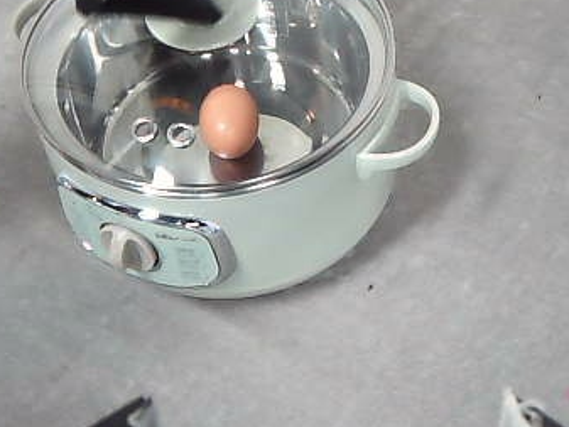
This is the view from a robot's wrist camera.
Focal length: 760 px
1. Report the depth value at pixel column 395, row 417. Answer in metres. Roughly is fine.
Roughly 0.49 metres.
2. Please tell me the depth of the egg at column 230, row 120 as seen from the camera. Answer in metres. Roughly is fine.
Depth: 0.53 metres.
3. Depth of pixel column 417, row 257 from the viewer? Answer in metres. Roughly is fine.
About 0.56 metres from the camera.
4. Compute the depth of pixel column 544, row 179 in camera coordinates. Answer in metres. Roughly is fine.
Around 0.59 metres.
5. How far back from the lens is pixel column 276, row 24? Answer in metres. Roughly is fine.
It's 0.56 metres away.
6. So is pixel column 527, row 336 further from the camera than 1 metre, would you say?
No.
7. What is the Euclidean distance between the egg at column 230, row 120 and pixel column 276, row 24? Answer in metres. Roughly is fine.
They're about 0.09 metres apart.
